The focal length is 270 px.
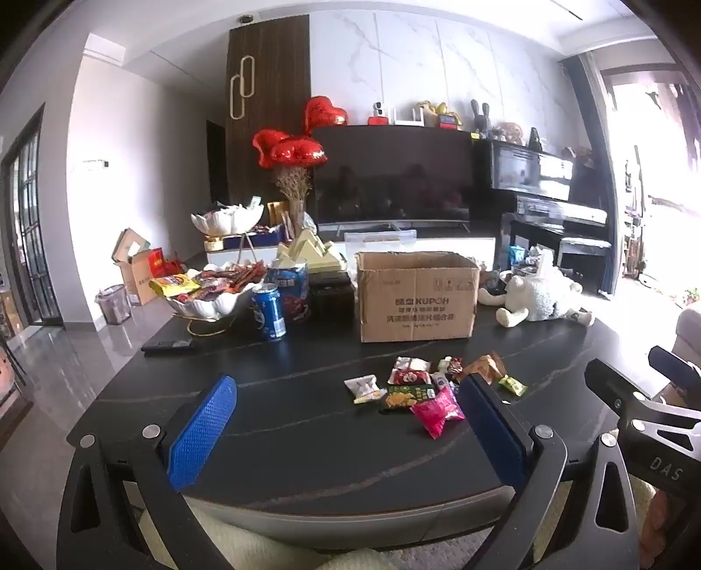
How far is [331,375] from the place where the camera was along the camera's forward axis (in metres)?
0.45

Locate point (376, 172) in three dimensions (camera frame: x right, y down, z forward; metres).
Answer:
(0.202, -0.863, 1.711)

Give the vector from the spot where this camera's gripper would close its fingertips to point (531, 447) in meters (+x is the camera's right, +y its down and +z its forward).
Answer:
(0.058, 0.012, -0.071)

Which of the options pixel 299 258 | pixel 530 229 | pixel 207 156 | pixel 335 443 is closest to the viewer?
pixel 335 443

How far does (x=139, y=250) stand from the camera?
1.82 meters

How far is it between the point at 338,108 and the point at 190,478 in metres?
2.01

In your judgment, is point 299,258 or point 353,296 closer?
point 353,296

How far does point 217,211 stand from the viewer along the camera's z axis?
0.56 m

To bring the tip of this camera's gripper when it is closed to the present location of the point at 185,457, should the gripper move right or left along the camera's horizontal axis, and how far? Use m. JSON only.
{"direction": "left", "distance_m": 0.054}

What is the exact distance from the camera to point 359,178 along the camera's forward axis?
172.4cm

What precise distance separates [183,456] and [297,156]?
163.9 centimetres

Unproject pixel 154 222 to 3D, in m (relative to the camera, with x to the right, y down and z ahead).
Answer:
(-2.014, -0.787, 2.215)

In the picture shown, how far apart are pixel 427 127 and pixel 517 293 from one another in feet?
5.08

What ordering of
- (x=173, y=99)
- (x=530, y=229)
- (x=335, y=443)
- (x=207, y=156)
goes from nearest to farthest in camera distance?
1. (x=335, y=443)
2. (x=530, y=229)
3. (x=173, y=99)
4. (x=207, y=156)

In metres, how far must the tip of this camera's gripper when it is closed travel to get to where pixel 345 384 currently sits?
0.31

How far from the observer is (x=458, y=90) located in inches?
60.36

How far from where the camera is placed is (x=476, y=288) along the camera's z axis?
0.47 metres

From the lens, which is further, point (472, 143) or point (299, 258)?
point (472, 143)

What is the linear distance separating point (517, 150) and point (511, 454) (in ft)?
7.25

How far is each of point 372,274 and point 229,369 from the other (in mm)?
321

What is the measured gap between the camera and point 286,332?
0.59m

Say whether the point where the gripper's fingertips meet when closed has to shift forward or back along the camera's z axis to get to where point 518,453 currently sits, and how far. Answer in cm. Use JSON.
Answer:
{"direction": "back", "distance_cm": 7.0}

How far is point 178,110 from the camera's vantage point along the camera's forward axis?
2189 millimetres

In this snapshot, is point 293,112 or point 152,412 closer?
point 152,412

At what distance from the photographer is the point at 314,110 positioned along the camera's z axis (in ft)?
4.89

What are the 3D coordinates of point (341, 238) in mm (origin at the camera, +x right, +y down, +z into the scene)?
(-40, -379, 1682)

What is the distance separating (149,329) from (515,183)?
285.9cm
